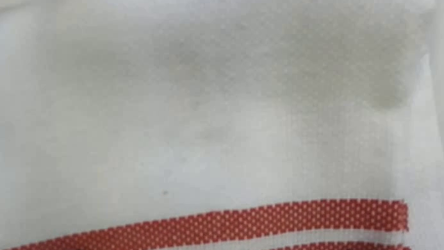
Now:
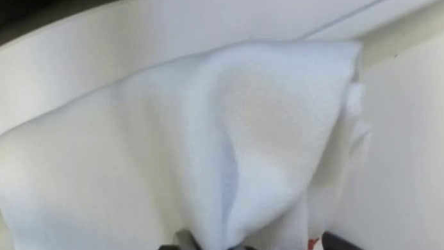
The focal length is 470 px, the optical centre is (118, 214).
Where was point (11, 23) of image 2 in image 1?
out of view
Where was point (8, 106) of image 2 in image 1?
out of view
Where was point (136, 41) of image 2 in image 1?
out of view
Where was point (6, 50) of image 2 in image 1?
out of view
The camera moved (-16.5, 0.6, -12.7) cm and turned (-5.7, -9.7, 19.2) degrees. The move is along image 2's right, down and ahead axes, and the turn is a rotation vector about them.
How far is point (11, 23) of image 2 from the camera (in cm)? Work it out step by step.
In image 1: out of view, so can't triangulate
Depth ~ 100.0 cm
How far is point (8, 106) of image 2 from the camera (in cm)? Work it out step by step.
In image 1: out of view, so can't triangulate
Depth ~ 28.8 cm
